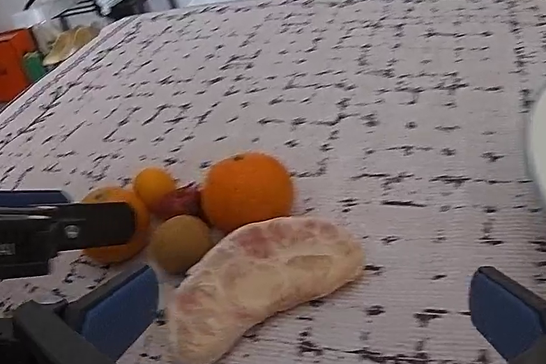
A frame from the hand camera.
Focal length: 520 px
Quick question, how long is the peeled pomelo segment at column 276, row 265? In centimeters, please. Best guess, 8.2 centimeters.
